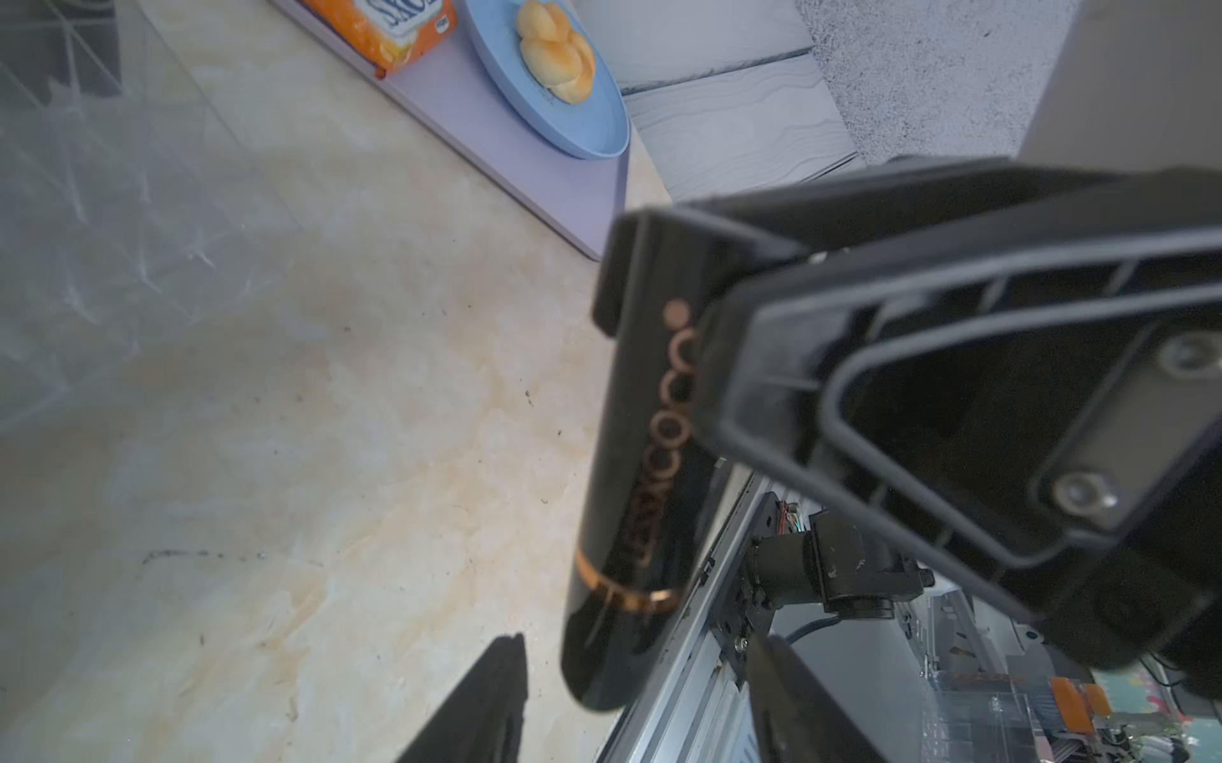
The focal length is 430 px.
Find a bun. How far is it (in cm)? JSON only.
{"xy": [554, 59], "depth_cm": 40.1}
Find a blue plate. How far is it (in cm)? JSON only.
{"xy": [587, 141], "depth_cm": 44.1}
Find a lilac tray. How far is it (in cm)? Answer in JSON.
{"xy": [443, 88], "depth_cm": 32.7}
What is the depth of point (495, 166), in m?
0.333
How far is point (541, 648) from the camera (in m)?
0.258
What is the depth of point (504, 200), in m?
0.350
